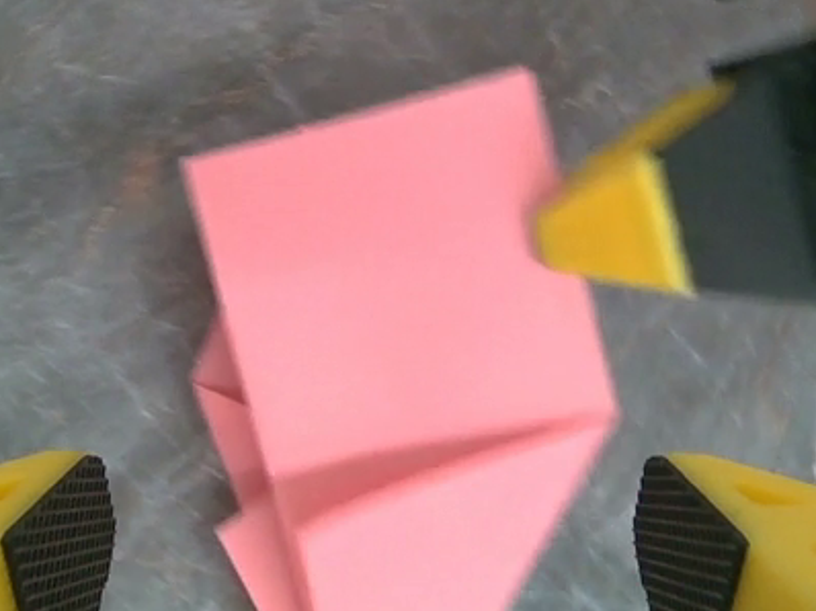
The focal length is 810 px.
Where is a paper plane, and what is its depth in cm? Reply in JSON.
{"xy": [394, 312], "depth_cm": 21.3}
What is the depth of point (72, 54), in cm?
26.0
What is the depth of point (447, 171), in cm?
21.6
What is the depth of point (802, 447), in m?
0.349
